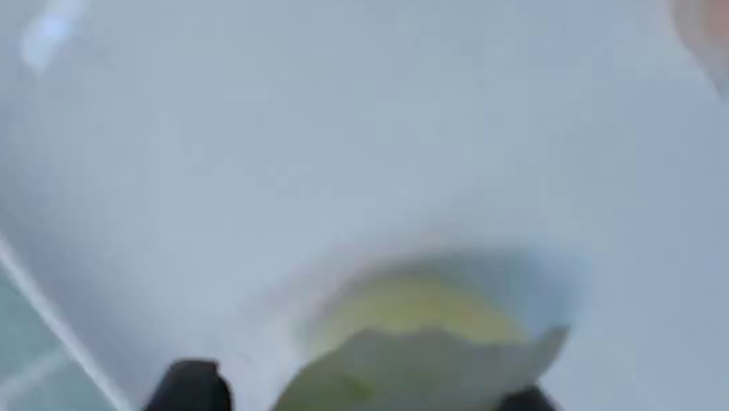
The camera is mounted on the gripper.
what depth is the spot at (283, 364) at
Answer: 27.1 cm
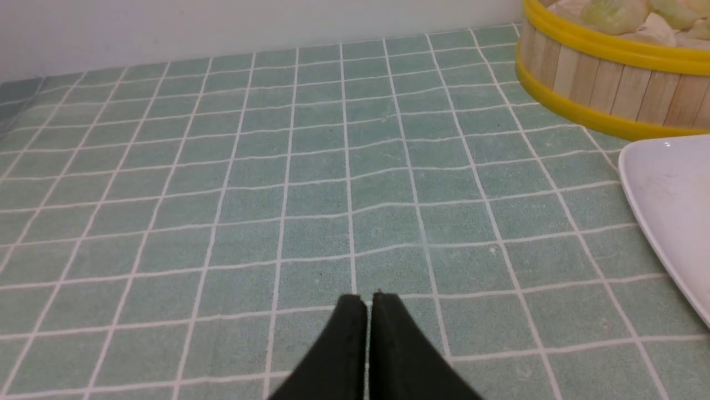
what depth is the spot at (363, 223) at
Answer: 32.5 cm
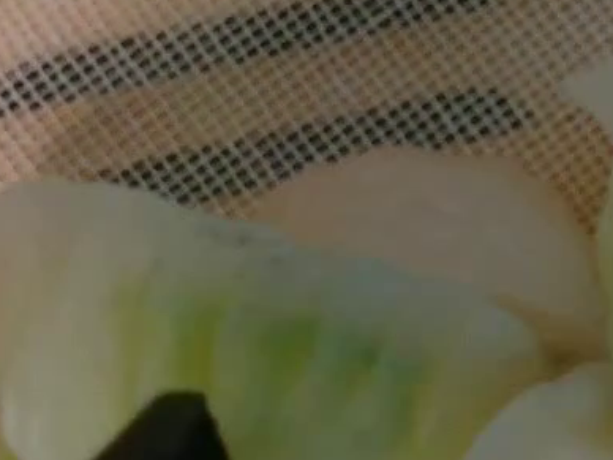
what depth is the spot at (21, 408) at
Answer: 13.0 cm
